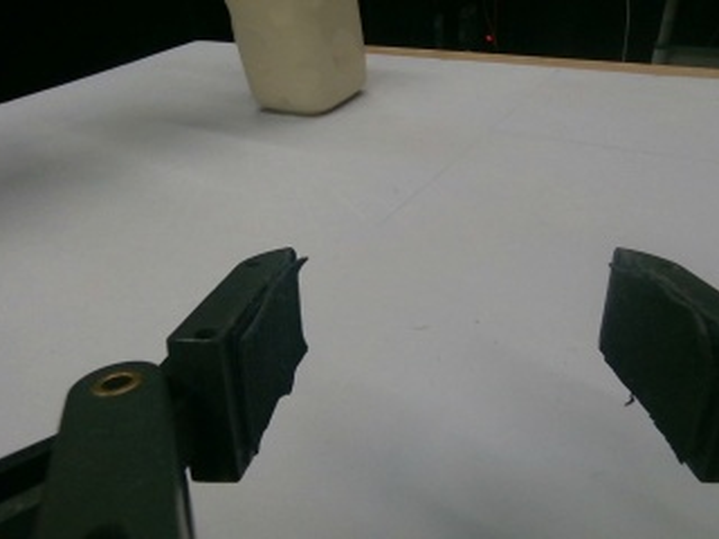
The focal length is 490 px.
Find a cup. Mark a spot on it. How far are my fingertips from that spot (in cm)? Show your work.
Where the fingertips would meet: pixel (451, 297), depth ~ 11.2 cm
Cup: pixel (299, 57), depth ~ 35.4 cm
Forward = object depth - fingertip depth = 35.4 - 11.2 = 24.2 cm
Right of the fingertips ~ -9.1 cm
Down from the fingertips ~ -16.1 cm
Straight-line distance = sqrt(forward**2 + right**2 + down**2) = sqrt(24.2**2 + (-9.1)**2 + (-16.1)**2) = 30.5 cm
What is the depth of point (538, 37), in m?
1.636
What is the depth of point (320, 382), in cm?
17.3
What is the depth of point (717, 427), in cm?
7.1
